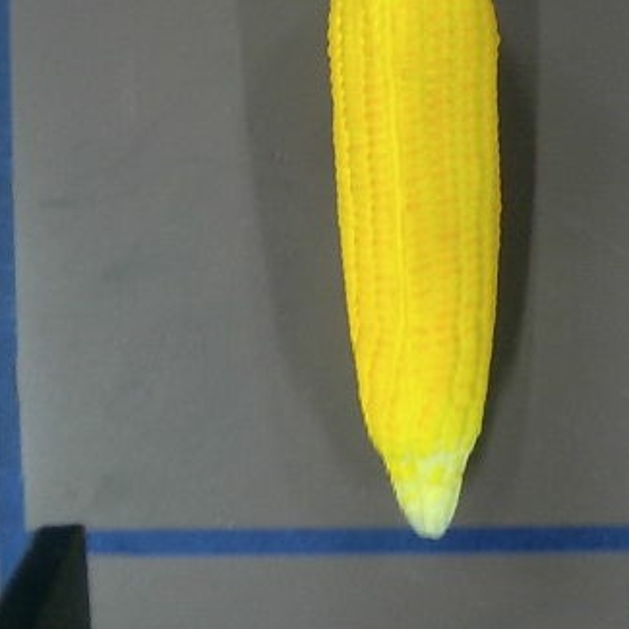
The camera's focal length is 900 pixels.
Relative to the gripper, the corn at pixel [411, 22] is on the right.
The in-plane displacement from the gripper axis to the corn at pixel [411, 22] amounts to 0.8 inches right and 4.0 inches up.
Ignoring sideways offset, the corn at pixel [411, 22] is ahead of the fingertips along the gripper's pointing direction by 4.0 inches.
